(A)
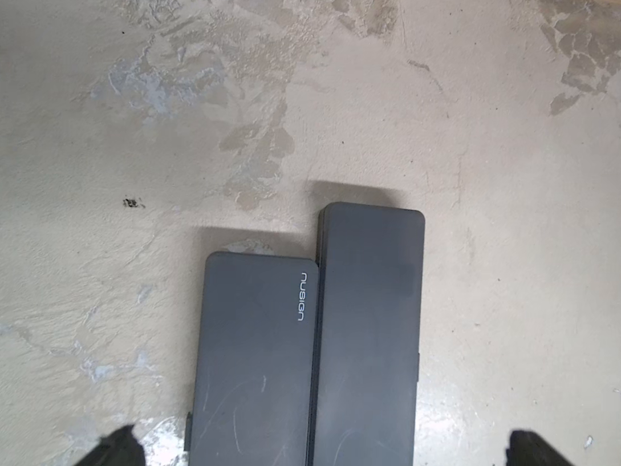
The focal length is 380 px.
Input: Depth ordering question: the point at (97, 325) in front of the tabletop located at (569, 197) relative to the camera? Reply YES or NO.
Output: YES.
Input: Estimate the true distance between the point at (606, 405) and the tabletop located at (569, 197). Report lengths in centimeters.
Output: 16.6
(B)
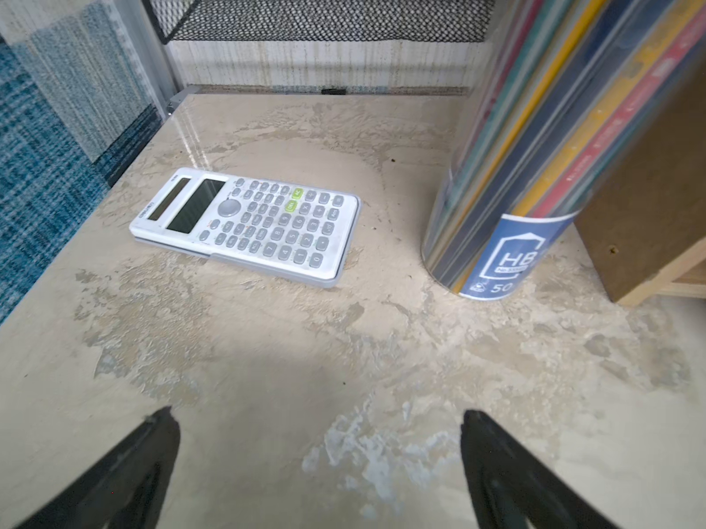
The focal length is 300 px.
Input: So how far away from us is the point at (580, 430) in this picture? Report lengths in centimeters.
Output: 16.2
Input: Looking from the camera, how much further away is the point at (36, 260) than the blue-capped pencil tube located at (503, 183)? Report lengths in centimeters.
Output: 11.1
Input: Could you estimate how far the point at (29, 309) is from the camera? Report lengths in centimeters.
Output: 18.9
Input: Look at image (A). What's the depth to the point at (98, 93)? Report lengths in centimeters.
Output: 23.7
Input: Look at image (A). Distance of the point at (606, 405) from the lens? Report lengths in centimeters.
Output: 30.8
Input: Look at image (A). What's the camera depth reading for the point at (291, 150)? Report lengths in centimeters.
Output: 26.1
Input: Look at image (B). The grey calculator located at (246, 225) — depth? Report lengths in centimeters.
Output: 21.8
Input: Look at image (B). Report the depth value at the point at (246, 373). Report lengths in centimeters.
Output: 17.0
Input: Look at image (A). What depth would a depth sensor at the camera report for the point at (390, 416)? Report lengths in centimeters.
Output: 24.2
